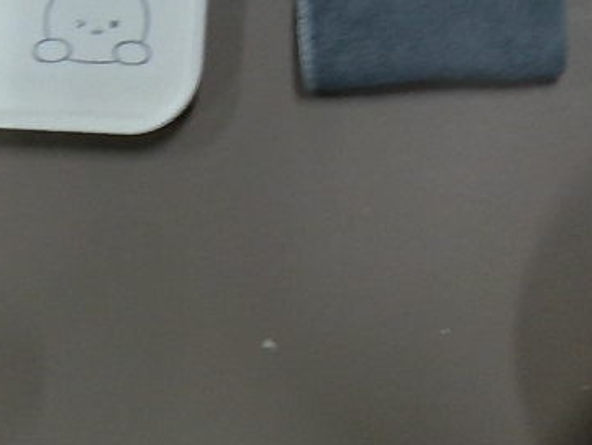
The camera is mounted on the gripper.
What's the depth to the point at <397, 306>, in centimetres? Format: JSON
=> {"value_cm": 36.3}
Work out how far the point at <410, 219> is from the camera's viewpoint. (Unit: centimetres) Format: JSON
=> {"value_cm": 36.4}
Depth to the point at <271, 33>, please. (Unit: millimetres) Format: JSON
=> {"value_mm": 374}
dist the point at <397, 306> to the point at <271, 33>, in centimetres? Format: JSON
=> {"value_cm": 14.6}
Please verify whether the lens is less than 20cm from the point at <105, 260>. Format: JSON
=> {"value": false}
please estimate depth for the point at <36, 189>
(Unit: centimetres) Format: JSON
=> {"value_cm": 38.0}
